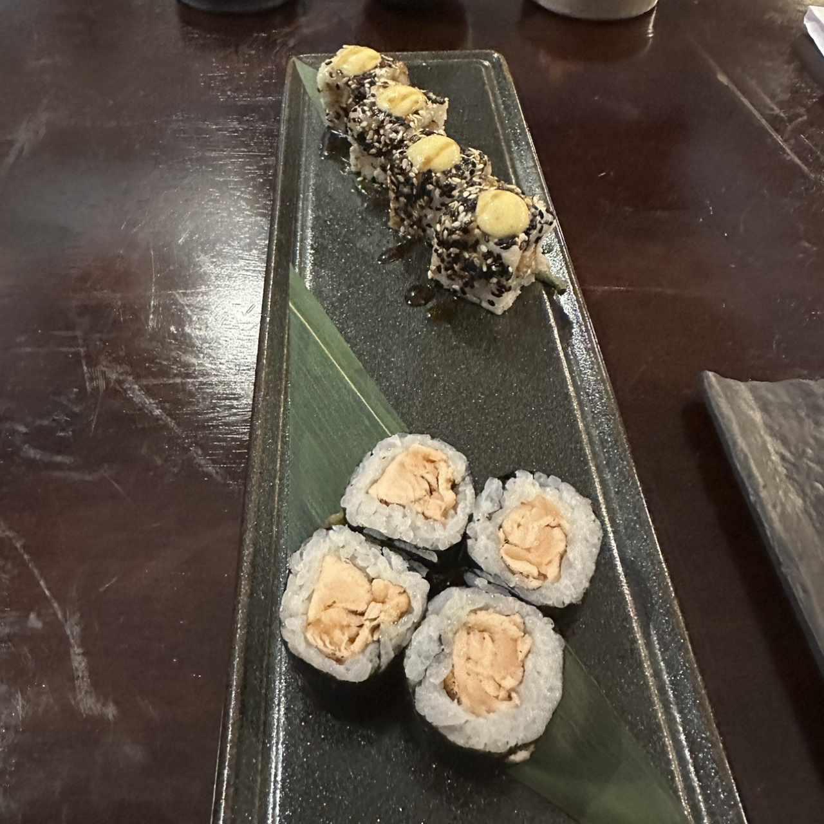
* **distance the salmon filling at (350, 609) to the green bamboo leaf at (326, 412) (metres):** 0.06
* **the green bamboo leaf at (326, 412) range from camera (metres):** 0.25
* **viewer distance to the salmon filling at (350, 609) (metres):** 0.20
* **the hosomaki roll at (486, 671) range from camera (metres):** 0.20
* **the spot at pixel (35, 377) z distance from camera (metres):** 0.26
